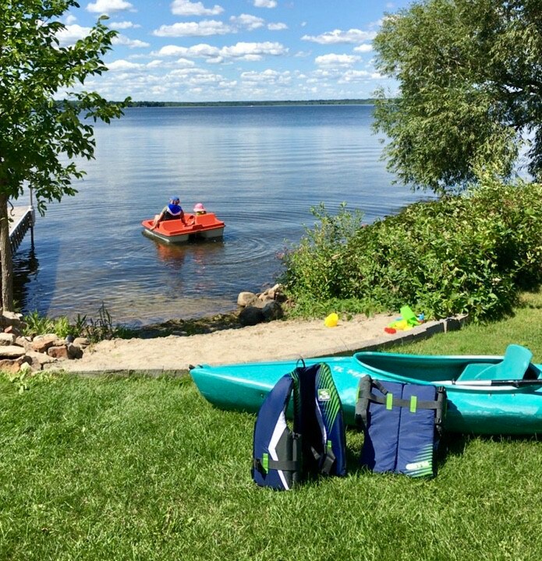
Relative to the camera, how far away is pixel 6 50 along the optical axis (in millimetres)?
8969

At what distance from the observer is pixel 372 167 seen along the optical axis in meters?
42.2

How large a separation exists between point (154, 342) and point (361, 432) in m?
4.26

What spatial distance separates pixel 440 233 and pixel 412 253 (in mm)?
513

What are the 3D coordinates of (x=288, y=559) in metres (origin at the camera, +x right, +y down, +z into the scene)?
(0.11, 1.72, 3.90)

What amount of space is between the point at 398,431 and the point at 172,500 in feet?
5.87

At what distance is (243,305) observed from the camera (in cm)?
1400

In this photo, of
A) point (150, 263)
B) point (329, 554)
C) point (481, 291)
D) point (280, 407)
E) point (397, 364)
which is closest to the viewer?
point (329, 554)

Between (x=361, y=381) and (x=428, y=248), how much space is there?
467 centimetres

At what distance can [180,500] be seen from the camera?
4551 mm

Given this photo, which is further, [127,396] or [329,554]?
[127,396]

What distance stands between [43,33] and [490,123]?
13218 mm

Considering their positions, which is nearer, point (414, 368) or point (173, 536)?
point (173, 536)

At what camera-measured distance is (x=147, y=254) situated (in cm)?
1994

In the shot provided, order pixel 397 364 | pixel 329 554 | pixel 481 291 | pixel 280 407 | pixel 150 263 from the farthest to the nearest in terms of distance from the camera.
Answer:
pixel 150 263, pixel 481 291, pixel 397 364, pixel 280 407, pixel 329 554

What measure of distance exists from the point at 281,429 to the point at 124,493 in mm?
1239

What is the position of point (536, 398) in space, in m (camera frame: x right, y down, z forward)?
(2.23, 0.99, 5.32)

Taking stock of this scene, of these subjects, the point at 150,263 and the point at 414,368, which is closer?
the point at 414,368

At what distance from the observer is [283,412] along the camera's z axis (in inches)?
182

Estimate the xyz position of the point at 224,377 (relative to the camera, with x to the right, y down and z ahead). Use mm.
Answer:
(-429, 906, 5906)

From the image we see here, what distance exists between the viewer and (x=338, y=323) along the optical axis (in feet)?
31.2

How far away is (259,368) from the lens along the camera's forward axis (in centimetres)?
607

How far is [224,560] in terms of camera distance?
3889 mm
